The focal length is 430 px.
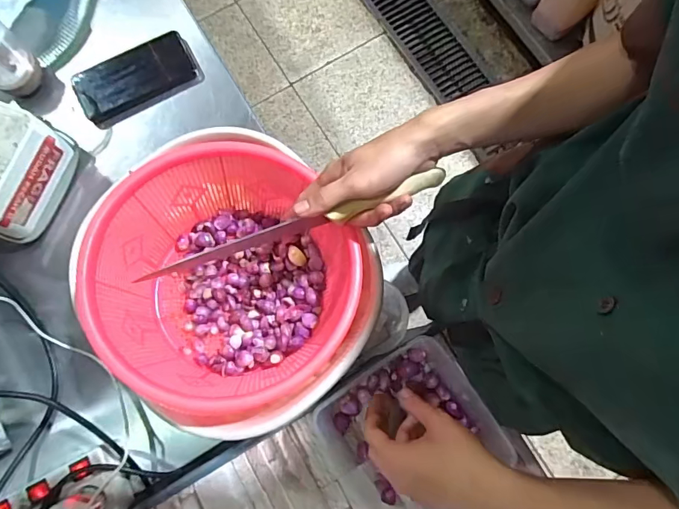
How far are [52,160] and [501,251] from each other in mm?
556

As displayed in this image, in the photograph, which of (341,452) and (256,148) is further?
(341,452)

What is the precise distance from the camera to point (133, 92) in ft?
2.005

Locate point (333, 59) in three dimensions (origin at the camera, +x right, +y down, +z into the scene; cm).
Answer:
(-2.1, -70.1, 155.8)

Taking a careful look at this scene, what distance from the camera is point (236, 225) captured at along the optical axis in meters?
0.542

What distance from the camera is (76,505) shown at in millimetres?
451

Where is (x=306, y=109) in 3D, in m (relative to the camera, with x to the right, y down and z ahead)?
(-0.118, -0.512, 1.529)

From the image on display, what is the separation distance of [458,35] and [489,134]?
1419mm

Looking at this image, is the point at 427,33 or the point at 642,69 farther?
the point at 427,33

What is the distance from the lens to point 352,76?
1.555 m

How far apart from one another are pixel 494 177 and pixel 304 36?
1.353m

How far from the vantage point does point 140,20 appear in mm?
674

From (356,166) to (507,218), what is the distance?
5.24 inches

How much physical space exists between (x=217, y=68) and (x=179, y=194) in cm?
25.2

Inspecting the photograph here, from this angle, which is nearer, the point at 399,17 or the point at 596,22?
the point at 596,22

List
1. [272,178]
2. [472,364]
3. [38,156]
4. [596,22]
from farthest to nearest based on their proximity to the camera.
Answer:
[596,22] → [38,156] → [272,178] → [472,364]

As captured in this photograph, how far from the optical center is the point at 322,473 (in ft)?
1.631

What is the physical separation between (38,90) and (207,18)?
1137 mm

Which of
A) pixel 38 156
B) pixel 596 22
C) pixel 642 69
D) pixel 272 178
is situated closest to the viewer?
pixel 642 69

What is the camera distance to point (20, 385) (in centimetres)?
55.8

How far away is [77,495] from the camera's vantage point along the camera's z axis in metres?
0.470

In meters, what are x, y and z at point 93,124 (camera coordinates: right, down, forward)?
(-0.340, -0.180, 0.601)

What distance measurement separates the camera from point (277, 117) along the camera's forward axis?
4.972 feet
